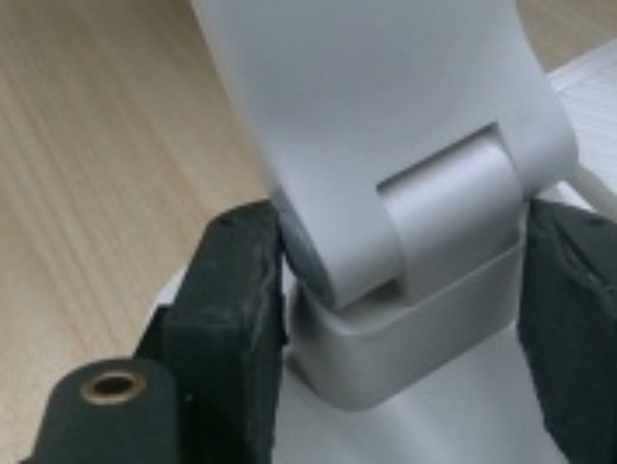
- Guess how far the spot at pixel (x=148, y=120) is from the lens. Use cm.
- 17.5 cm
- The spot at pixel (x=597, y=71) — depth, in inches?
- 5.6 in
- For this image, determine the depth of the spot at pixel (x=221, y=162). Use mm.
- 164 mm
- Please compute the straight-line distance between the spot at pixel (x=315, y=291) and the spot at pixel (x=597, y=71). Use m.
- 0.082 m
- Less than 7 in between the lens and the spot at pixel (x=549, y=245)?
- yep
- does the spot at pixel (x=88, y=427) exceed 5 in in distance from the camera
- nope
